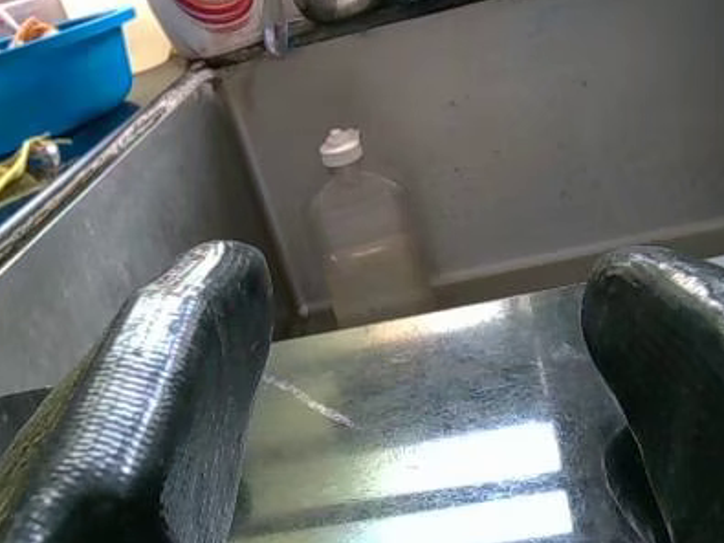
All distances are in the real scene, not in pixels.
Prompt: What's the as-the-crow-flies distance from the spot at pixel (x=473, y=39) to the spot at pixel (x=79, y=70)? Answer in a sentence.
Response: My estimate is 27 cm.

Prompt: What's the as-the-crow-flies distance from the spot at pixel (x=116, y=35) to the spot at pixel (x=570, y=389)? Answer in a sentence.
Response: My estimate is 40 cm.

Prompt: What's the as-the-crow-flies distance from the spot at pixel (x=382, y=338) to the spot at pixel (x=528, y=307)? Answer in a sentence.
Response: My estimate is 3 cm.

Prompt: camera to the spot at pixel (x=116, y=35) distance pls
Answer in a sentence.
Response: That's 44 cm.

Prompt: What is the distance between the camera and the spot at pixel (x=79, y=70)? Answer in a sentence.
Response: The camera is 42 cm from the spot at pixel (x=79, y=70).

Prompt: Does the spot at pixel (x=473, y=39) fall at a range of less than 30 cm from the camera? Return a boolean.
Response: false

